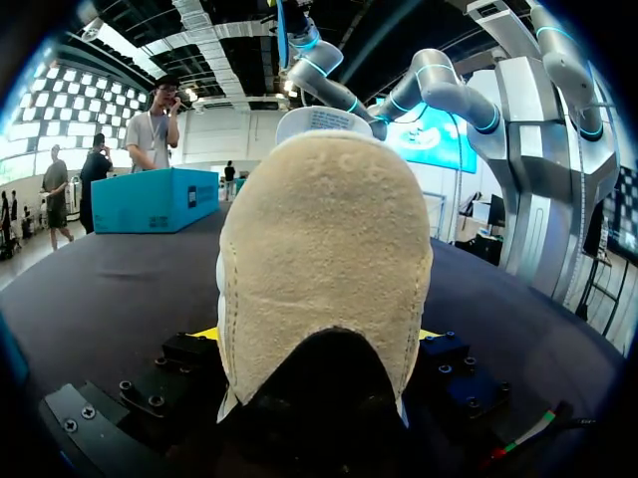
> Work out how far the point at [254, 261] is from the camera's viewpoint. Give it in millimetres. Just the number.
59
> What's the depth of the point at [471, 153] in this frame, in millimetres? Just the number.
1434
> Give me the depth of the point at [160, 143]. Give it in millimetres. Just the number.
1011
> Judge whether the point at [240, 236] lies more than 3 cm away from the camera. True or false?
true
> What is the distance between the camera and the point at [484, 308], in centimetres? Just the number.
17.9
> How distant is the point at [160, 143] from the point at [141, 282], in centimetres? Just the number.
138.9
